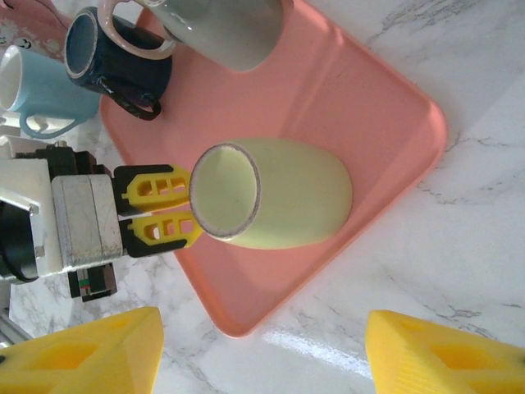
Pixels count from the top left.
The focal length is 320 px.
Tool tip moves 20 centimeters along its heading. Still short of the handle @ column 157, row 53 afterwards? (Y/N)
Y.
how far is the handle @ column 157, row 53 off the gripper centerline, left or right (centimetres)? Just the number. Positive means right.
-12
